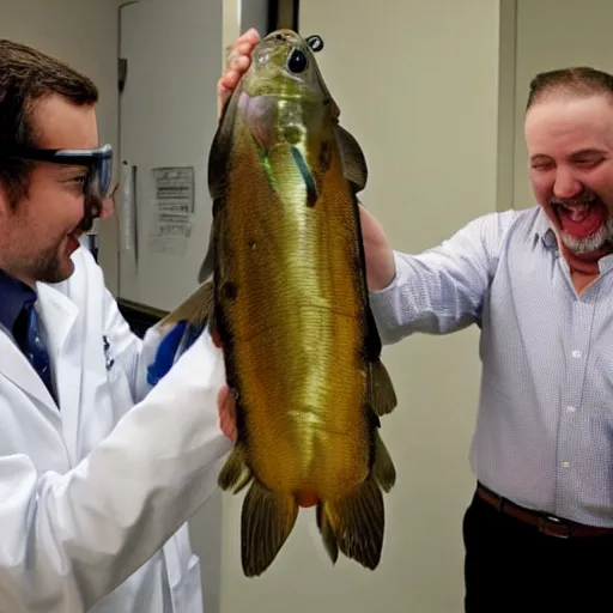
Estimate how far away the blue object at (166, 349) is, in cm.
102.5
